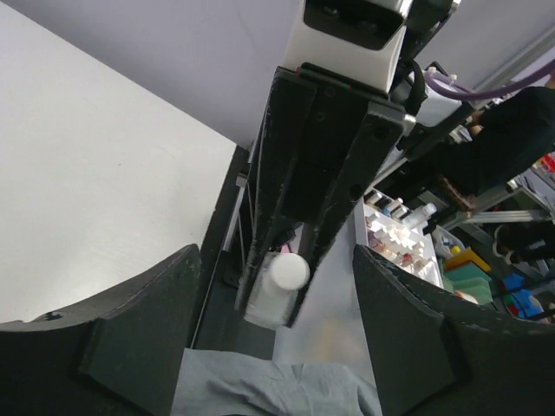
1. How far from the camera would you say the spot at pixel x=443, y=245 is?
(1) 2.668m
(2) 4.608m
(1) 2.668m
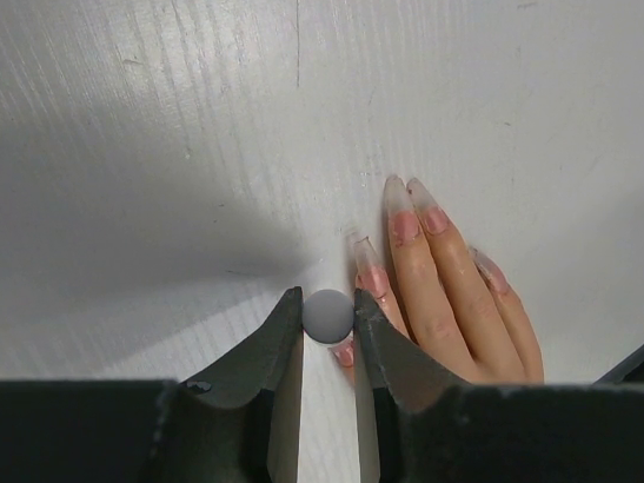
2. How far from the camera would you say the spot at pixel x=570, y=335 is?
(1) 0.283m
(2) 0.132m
(1) 0.283m
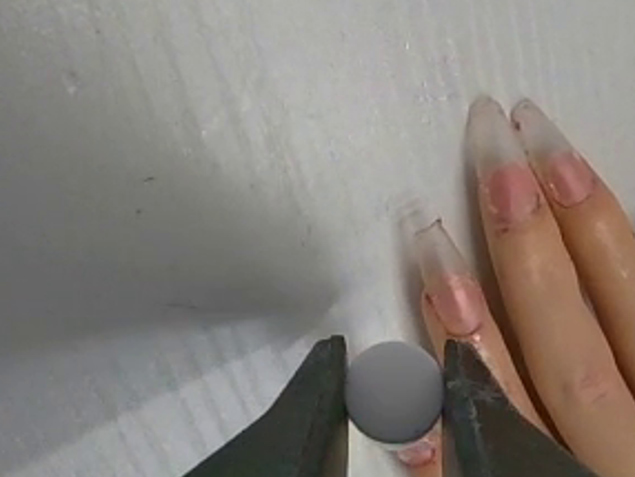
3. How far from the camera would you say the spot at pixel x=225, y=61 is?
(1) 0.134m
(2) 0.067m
(1) 0.134m
